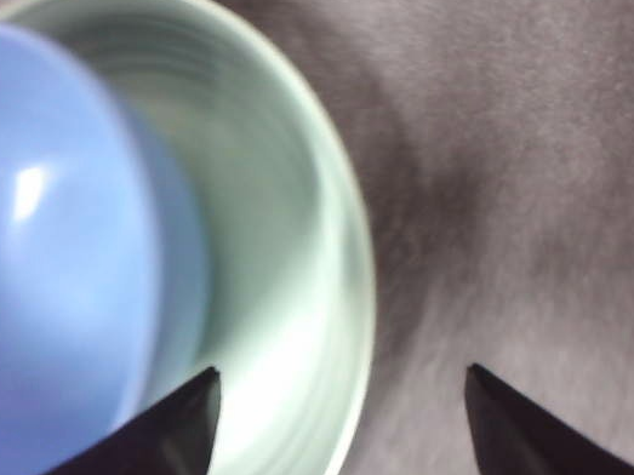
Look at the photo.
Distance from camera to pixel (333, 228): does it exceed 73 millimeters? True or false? true
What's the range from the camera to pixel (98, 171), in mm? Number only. 199
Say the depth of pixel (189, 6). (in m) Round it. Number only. 0.16
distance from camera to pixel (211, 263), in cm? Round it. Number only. 19
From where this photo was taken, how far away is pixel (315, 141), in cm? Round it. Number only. 15
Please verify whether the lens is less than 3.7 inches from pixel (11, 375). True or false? false
